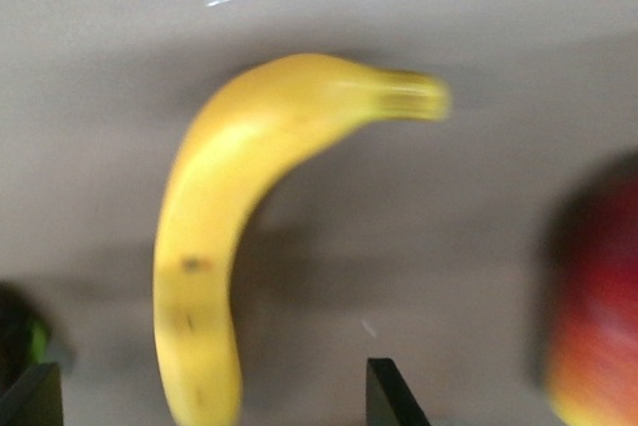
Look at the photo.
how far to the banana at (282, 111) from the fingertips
3.5 inches
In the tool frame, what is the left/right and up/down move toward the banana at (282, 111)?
0.8 inches right / 3.3 inches up
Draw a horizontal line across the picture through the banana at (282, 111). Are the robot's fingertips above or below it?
below
